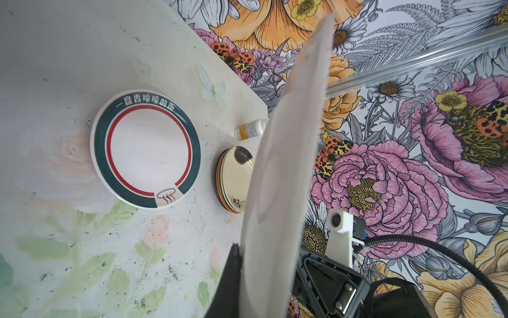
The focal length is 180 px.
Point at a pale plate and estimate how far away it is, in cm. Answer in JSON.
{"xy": [145, 150], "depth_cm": 29.2}
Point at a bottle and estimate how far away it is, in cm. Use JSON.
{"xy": [249, 130], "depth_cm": 49.6}
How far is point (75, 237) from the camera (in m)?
0.208
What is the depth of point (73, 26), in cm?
23.5
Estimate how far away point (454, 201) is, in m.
0.477
